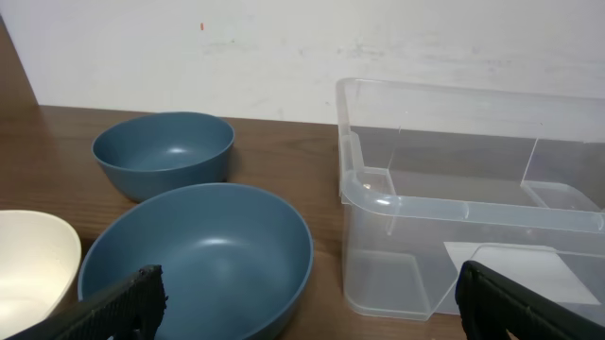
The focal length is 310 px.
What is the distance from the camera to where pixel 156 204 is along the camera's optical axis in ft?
0.932

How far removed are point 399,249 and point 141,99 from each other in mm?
580

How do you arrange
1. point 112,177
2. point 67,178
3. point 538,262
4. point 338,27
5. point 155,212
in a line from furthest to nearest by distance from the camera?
point 338,27, point 67,178, point 112,177, point 155,212, point 538,262

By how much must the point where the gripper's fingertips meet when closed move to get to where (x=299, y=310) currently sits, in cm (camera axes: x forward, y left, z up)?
(17.4, 0.4, -8.9)

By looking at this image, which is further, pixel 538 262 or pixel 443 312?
pixel 443 312

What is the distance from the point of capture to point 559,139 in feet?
1.399

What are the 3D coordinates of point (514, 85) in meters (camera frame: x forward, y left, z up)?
(0.559, -0.386, 0.157)

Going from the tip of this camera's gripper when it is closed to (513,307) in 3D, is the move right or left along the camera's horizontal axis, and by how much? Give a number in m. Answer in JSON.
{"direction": "right", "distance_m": 0.050}

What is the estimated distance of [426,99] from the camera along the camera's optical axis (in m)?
0.405

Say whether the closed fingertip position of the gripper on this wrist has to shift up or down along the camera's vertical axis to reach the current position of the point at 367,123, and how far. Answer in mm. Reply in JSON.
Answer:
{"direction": "up", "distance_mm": 99}

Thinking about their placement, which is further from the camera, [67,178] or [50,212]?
[67,178]

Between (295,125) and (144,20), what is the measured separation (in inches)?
12.55

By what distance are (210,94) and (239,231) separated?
36.2cm

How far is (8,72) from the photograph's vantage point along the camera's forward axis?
1.814 feet

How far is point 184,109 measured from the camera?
24.00 inches

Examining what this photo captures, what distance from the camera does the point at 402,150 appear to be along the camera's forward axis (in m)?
0.447

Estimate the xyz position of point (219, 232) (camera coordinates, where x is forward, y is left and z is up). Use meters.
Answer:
(0.321, 0.089, -0.065)

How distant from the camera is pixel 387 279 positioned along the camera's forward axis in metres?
0.244

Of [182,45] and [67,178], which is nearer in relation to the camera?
[67,178]

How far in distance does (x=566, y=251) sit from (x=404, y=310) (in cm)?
12.7

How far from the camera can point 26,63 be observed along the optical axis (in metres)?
0.572

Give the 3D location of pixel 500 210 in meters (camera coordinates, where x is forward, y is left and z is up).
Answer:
(0.186, -0.119, -0.024)

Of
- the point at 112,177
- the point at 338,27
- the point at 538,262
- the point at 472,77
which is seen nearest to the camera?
the point at 538,262

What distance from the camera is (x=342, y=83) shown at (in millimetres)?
374

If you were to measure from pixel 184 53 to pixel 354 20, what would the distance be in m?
0.304

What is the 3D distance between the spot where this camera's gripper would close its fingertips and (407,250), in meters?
0.146

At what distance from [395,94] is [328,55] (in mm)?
191
